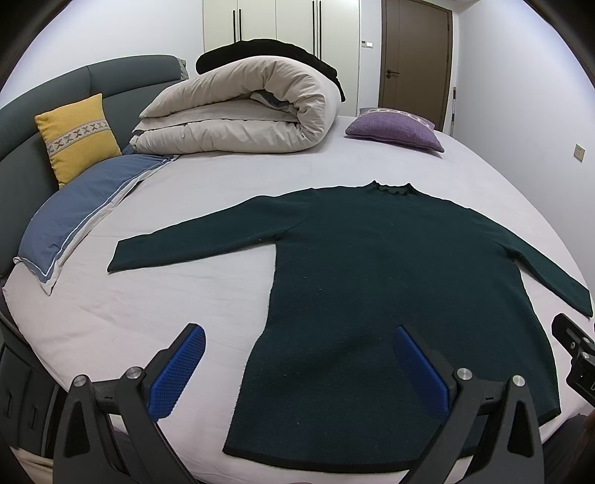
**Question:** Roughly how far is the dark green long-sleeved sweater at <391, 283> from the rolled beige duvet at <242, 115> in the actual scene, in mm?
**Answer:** 791 mm

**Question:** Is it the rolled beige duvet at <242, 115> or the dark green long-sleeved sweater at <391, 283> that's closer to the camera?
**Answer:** the dark green long-sleeved sweater

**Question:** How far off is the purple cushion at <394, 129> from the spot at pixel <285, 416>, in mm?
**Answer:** 1038 mm

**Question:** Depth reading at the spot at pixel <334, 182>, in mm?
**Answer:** 570 mm

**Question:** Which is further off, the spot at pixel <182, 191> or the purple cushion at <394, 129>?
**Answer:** the purple cushion at <394, 129>

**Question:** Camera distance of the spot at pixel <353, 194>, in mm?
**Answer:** 501 mm

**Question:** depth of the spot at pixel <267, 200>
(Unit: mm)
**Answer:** 471 mm

